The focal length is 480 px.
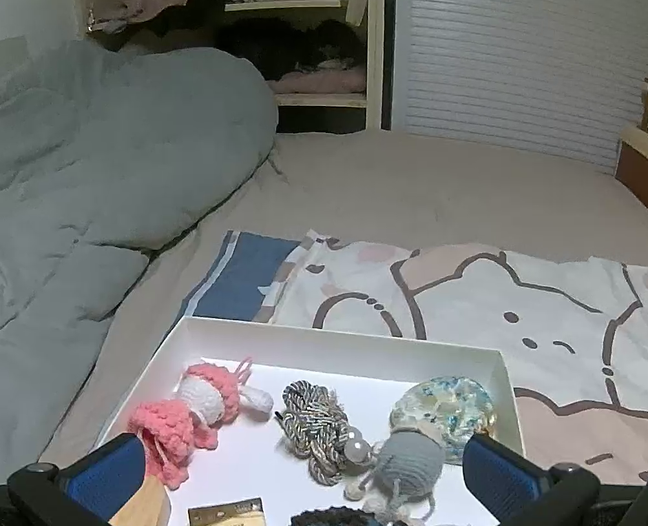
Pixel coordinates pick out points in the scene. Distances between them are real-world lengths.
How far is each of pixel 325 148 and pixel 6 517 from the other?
106.9 cm

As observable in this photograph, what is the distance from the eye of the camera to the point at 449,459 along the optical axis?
1.179 ft

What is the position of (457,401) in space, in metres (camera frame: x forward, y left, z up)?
(0.394, -0.116, -0.117)

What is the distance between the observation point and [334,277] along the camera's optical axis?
0.605m

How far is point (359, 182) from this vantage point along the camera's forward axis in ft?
3.037

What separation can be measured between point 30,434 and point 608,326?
0.645 m

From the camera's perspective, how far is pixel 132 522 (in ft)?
0.925

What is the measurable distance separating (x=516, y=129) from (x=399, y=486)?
1.081 metres

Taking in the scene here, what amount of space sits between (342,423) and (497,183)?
748mm

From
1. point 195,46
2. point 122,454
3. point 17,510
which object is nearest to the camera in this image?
point 17,510

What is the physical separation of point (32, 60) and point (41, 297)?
61.4cm

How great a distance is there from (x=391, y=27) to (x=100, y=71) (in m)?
0.695

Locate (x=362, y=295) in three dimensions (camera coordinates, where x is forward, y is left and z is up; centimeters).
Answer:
(58.6, -4.6, -3.9)

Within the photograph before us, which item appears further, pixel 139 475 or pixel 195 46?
pixel 195 46

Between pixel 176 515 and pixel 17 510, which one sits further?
pixel 176 515

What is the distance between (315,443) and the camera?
35.4 cm

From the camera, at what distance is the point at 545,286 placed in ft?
1.962

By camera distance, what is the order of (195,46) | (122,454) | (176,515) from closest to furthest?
(122,454)
(176,515)
(195,46)

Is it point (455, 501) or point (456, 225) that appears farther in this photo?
point (456, 225)

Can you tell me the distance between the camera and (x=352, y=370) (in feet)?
1.497

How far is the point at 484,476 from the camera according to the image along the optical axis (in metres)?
0.117

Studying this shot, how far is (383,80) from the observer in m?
1.173

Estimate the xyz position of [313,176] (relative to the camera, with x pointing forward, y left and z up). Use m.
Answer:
(0.955, 0.020, 0.173)
